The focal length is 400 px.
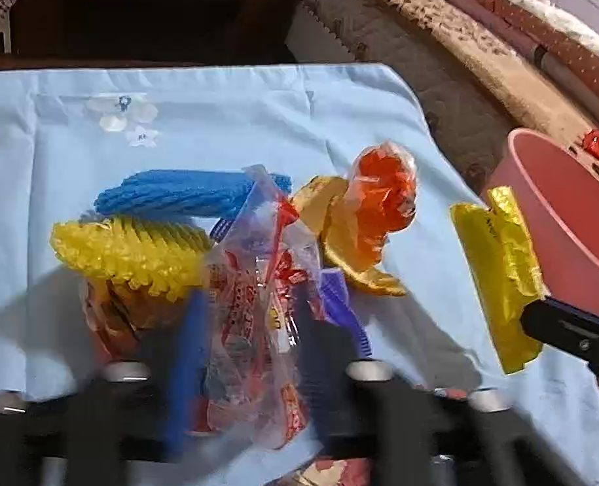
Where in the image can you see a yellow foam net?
[129,249]

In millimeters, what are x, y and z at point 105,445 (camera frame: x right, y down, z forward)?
(-31, 36, 57)

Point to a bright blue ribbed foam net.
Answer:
(175, 190)

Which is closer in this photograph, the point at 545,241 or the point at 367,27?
the point at 545,241

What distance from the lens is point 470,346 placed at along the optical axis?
0.735 ft

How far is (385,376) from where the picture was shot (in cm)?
8.3

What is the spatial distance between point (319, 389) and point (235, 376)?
42 mm

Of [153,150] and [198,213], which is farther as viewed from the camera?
[153,150]

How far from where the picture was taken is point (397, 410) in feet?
0.237

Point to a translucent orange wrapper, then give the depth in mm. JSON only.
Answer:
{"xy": [384, 180], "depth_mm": 220}

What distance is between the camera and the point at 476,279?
201mm

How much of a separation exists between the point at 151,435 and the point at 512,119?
670mm

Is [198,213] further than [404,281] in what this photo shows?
No

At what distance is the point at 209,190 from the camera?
0.167 meters

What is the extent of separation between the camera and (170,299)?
14.3cm

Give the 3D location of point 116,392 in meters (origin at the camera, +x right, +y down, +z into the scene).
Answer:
(-0.035, 0.031, 0.070)

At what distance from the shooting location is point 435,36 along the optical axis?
0.689 metres

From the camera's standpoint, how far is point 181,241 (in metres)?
0.157

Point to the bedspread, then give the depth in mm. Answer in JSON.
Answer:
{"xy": [476, 50], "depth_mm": 664}

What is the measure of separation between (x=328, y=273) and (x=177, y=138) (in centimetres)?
14.3

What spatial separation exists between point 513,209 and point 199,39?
1222mm
